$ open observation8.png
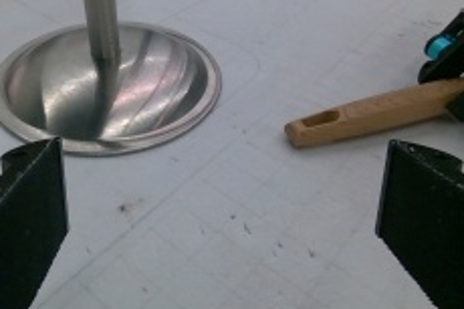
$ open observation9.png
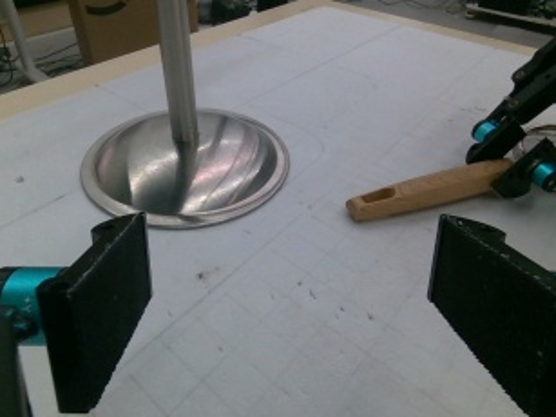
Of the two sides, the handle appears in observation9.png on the right.
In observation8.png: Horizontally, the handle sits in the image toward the right.
